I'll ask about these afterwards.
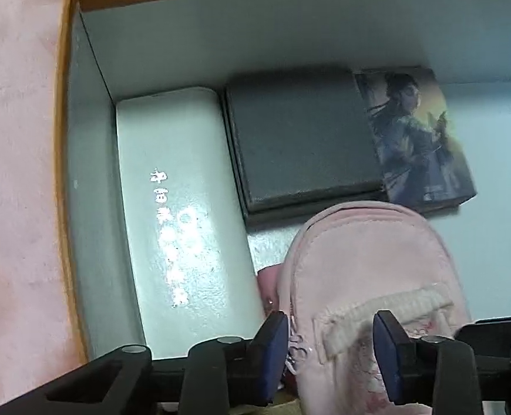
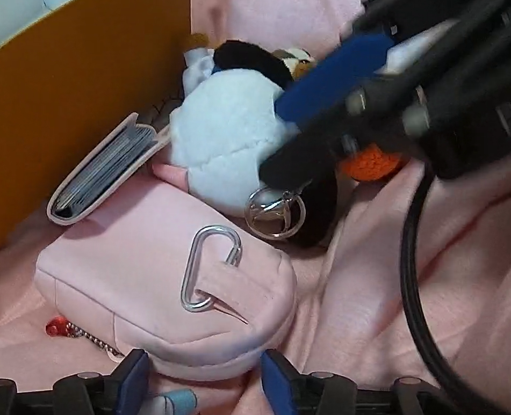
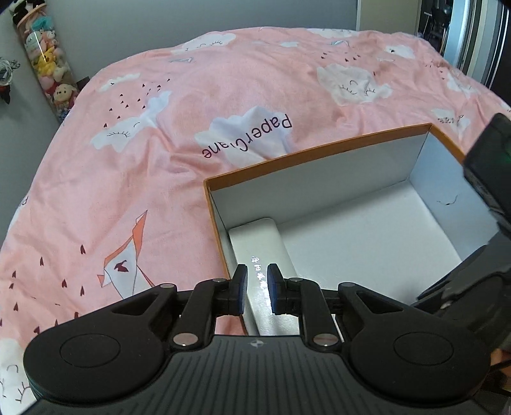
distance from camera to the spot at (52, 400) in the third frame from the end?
7.4 cm
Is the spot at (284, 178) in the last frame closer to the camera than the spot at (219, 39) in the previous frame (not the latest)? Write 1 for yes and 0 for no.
1
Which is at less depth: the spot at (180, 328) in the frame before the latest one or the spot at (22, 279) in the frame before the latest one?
the spot at (180, 328) in the frame before the latest one
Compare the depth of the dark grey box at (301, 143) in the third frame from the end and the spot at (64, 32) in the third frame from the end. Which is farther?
the dark grey box at (301, 143) in the third frame from the end
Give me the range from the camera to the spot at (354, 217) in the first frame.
19.3 cm
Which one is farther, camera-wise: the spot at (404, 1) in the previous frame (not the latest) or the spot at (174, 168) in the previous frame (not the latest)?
the spot at (174, 168) in the previous frame (not the latest)
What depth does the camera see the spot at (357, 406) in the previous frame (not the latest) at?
8.9 cm
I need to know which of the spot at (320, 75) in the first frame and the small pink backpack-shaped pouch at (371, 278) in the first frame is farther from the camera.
the spot at (320, 75) in the first frame
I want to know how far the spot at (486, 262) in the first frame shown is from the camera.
24.0 cm
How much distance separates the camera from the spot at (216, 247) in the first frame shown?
20.5 cm
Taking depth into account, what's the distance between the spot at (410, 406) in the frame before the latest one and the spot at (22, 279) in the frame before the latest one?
22.5 cm
